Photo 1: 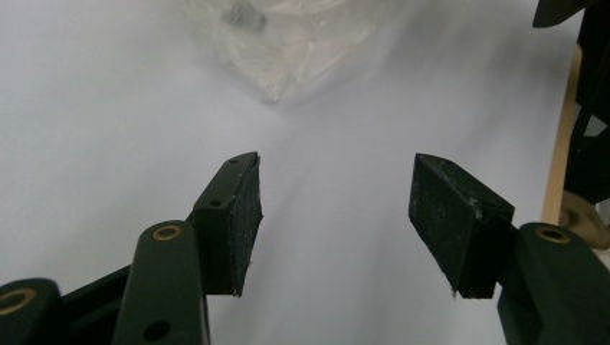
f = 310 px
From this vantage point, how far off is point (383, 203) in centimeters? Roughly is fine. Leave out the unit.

18

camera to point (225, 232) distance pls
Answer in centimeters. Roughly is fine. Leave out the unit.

7

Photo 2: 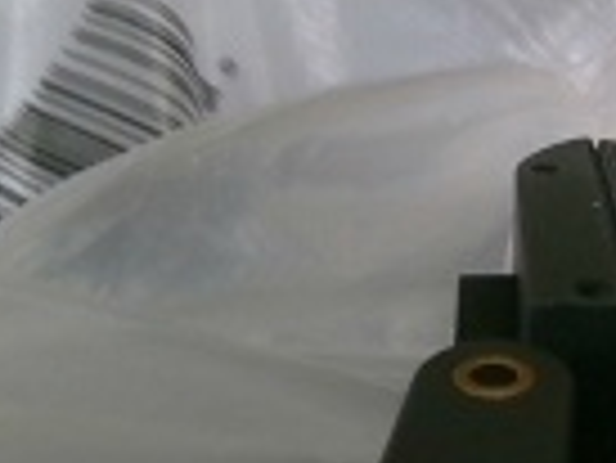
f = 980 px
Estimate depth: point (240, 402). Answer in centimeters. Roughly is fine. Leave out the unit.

9

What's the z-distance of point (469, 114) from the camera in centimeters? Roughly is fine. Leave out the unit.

11

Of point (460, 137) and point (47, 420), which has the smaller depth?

point (47, 420)

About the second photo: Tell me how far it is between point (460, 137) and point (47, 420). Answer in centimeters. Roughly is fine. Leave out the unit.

5

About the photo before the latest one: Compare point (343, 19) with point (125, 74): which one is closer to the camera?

point (125, 74)

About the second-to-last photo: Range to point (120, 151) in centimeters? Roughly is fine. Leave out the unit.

15

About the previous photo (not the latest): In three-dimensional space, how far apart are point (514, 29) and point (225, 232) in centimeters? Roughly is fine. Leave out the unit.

34

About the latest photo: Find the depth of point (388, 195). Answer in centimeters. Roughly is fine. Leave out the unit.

10

